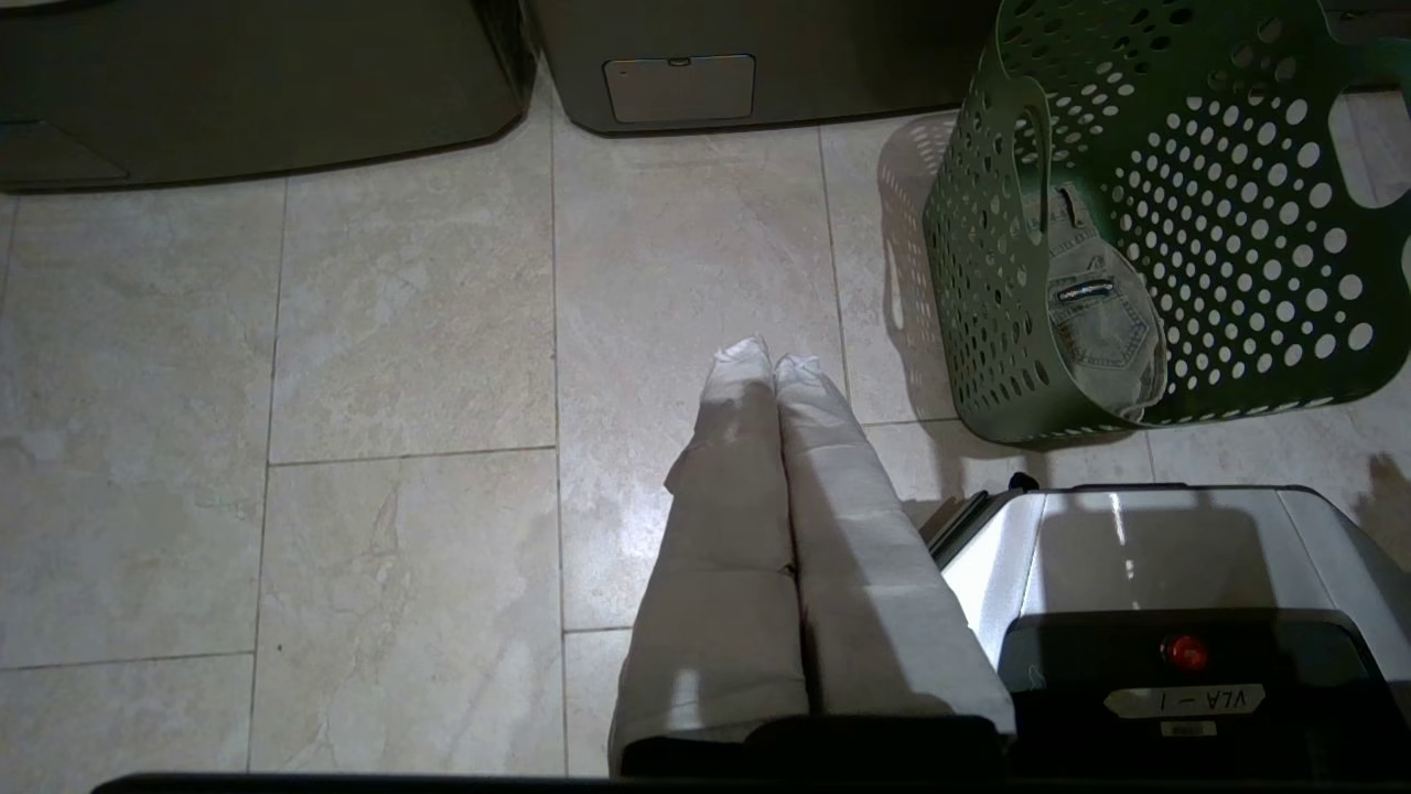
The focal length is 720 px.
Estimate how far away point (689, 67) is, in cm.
74.7
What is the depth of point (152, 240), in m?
0.866
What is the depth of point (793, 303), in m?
0.836
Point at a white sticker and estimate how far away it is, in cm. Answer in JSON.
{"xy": [1169, 701], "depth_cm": 51.8}
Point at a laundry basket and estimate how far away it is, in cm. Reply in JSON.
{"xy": [1153, 103], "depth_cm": 71.6}
